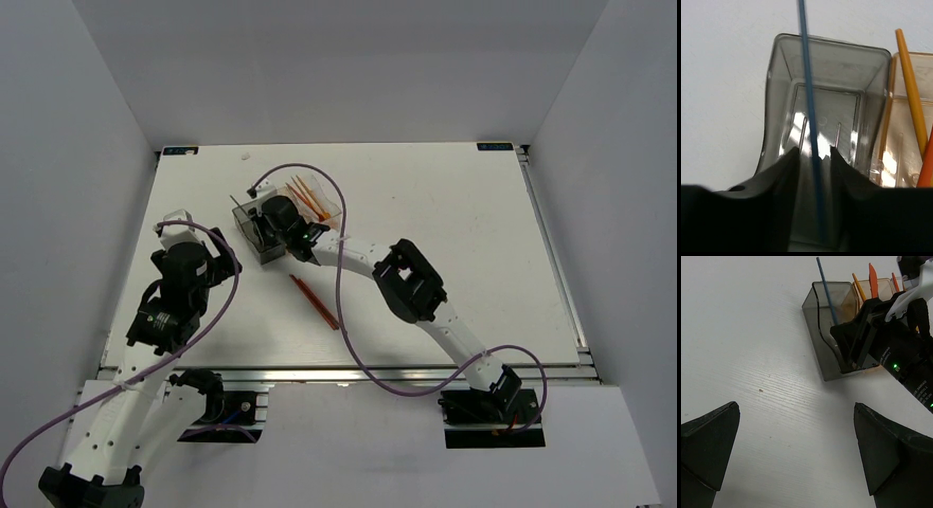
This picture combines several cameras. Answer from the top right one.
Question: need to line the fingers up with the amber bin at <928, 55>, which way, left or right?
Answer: Right

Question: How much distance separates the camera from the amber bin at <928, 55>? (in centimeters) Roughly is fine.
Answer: 14 centimetres

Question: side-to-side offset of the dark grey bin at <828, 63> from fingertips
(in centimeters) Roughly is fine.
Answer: Right: 1 centimetre

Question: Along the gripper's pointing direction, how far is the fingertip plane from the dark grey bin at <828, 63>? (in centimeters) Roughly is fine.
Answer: 7 centimetres

